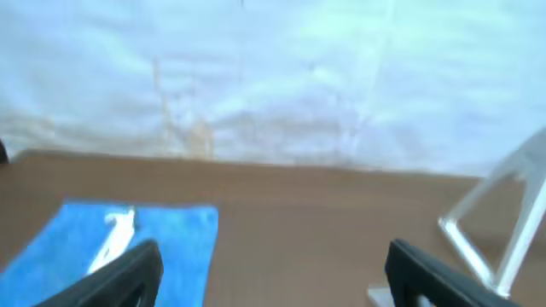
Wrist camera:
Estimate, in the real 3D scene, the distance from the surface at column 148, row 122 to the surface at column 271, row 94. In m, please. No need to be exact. 0.29 m.
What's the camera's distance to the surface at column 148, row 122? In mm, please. 636 mm.
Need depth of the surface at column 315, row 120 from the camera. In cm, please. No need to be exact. 65 cm.
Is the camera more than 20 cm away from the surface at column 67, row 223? Yes.
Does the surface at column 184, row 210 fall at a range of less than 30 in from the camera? Yes.
